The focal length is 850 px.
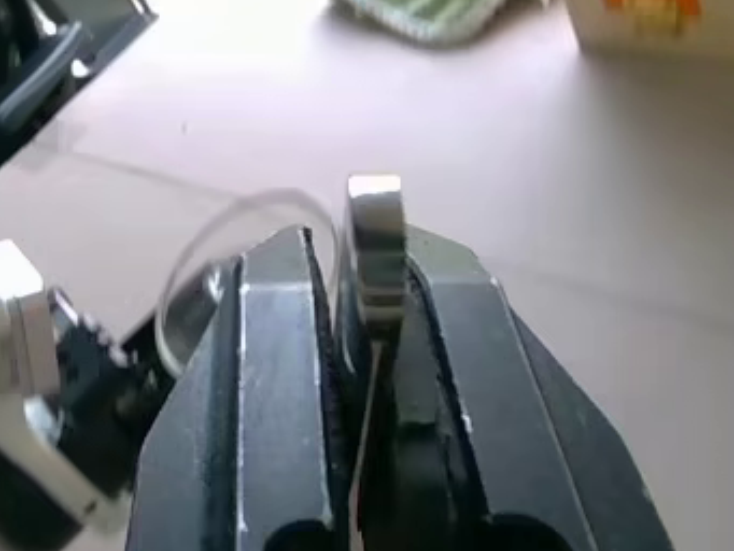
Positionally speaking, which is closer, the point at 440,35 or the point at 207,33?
the point at 440,35

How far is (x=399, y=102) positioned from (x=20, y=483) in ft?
1.038

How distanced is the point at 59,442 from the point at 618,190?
25.5 centimetres

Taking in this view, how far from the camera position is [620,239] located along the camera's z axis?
14.42 inches

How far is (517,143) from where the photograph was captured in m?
0.432

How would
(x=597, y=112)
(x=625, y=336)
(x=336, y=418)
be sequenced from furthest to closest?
(x=597, y=112)
(x=625, y=336)
(x=336, y=418)

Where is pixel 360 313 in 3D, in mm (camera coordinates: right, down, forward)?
(-1, 3, 71)

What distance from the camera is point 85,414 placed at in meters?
0.263

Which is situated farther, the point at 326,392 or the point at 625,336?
the point at 625,336

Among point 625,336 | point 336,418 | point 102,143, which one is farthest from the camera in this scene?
point 102,143

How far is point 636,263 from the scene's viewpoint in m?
0.356

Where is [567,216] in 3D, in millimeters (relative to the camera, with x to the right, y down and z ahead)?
(86, -26, 387)

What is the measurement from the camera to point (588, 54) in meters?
0.450

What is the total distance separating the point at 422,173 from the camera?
1.471ft

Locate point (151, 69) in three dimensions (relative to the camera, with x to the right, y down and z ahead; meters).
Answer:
(-0.179, -0.170, 0.683)

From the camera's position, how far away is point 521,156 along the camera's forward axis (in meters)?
0.424

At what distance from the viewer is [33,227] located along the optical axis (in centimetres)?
59.5

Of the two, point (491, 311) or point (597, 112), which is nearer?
point (491, 311)

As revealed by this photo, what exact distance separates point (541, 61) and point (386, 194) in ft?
1.372

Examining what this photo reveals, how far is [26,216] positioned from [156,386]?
391 millimetres

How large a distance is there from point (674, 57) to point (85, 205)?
387mm

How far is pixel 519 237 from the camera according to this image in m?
0.391
